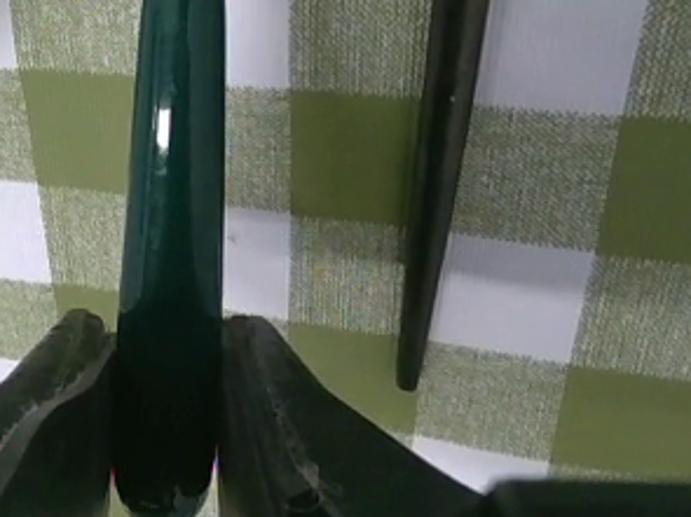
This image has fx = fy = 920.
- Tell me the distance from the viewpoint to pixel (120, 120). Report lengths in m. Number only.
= 0.158
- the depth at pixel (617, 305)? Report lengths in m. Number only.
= 0.161
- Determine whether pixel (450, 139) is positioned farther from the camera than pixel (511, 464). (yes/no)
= no
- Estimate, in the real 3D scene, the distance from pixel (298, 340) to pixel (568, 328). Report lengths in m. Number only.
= 0.048
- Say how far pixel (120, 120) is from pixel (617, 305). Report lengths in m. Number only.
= 0.089
